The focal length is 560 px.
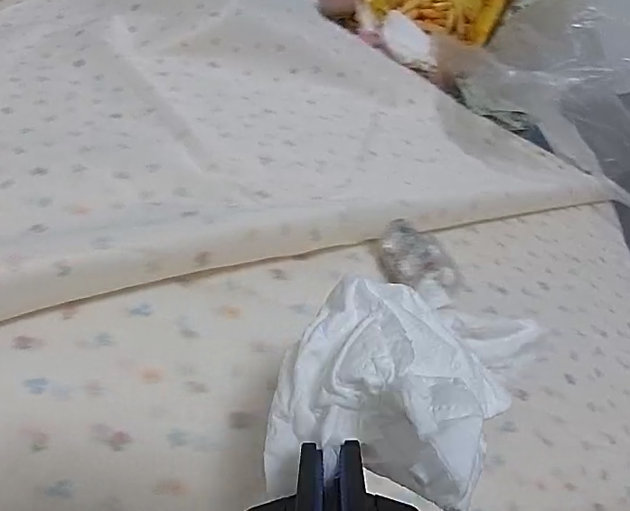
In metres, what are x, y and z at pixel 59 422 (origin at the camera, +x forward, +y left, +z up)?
(0.170, 0.088, -0.055)

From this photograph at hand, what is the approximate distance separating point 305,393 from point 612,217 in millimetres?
534

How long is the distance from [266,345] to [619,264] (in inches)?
14.67

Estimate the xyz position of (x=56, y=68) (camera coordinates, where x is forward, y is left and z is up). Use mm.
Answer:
(360, 187, 141)

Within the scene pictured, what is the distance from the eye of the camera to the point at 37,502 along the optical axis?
0.146m

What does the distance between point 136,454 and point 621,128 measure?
0.578m

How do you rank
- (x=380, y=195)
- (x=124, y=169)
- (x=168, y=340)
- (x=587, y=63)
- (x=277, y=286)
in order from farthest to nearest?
(x=587, y=63)
(x=380, y=195)
(x=124, y=169)
(x=277, y=286)
(x=168, y=340)

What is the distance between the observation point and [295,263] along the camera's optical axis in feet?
0.919

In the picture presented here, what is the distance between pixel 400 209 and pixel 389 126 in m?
0.165

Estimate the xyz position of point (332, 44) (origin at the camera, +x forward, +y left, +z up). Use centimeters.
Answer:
(49.6, -1.5, 19.9)

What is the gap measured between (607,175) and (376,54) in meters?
0.286

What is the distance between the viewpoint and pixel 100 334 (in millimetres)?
206

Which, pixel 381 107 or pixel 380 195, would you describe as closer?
pixel 380 195

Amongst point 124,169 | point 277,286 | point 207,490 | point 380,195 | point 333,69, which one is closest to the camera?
point 207,490

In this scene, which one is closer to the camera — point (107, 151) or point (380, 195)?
point (107, 151)

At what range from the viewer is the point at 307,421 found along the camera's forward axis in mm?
140

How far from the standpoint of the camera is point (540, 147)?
2.002 feet

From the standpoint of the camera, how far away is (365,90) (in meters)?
0.500

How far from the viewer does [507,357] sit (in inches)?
9.01

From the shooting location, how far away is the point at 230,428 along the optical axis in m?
0.195

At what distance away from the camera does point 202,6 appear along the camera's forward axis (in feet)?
1.466

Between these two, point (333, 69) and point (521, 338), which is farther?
point (333, 69)

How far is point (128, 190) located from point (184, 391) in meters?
0.125
